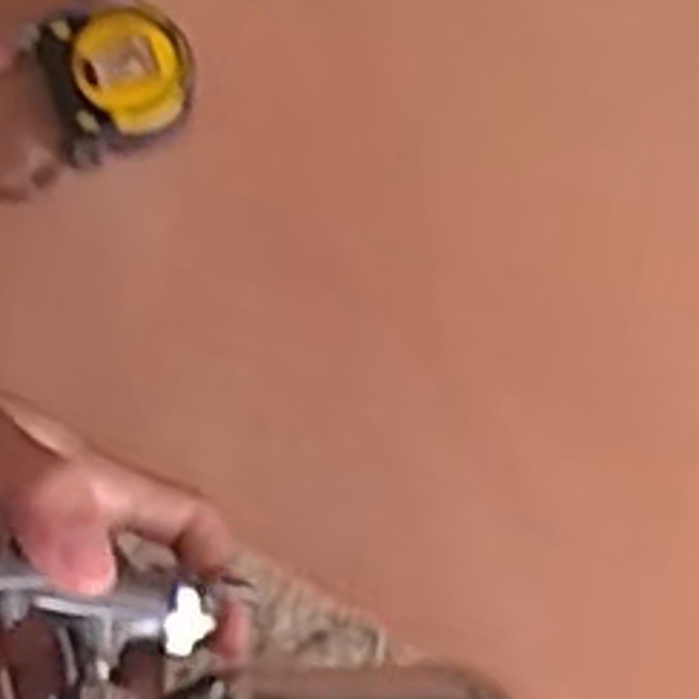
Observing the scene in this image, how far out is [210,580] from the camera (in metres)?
0.49

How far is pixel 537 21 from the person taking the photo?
81.6cm

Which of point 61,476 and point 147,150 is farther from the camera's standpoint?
point 147,150

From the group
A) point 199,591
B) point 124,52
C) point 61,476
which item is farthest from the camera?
point 124,52

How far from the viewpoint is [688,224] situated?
2.573ft

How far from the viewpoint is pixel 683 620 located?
749mm

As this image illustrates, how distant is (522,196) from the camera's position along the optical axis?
78.9 centimetres

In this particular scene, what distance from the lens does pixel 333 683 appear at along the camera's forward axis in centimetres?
51.0

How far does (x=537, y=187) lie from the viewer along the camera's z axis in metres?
0.79

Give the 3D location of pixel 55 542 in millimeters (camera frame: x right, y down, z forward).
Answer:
(-75, 49, 423)

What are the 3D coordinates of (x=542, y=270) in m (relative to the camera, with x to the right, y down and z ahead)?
(0.088, -0.036, 0.782)

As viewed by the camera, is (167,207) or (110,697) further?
(167,207)

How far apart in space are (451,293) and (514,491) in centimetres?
9.6

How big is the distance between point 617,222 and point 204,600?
1.198ft

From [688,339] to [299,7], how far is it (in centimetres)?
24.1

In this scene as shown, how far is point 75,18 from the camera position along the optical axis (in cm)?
76.5

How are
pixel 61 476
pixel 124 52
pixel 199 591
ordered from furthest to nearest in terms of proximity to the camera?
pixel 124 52 → pixel 199 591 → pixel 61 476

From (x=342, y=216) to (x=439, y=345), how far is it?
7.6 cm

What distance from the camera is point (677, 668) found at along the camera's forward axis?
74.2 cm

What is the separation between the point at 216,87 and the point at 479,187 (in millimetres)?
133

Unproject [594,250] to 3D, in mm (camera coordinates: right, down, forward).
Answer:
(112, -45, 783)

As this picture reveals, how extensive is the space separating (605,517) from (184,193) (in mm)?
242
